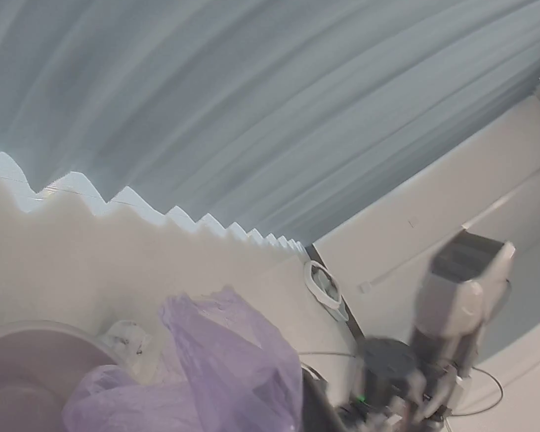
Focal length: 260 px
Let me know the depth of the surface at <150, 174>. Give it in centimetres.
Approx. 73.1 cm.
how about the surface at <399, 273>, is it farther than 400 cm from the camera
Nope.
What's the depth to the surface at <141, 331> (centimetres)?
Approx. 44.4 cm.
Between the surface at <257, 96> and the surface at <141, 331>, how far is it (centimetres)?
Approx. 61.8 cm.
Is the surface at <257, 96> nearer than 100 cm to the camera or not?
Yep.
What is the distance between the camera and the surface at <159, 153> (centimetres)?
Approx. 61.7 cm.
